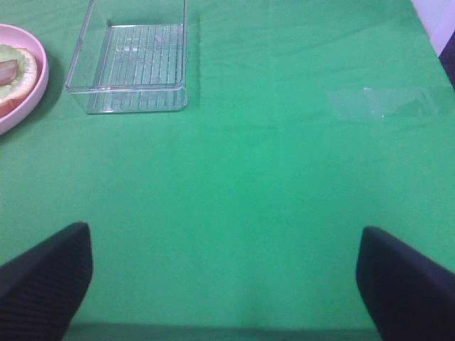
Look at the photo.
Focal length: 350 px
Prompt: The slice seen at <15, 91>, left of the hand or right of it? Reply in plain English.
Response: With respect to the fingers, the slice seen at <15, 91> is located on the left.

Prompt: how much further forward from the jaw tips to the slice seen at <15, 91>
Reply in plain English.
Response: In the pointing direction, the distance still to close between the jaws and the slice seen at <15, 91> is 327 millimeters.

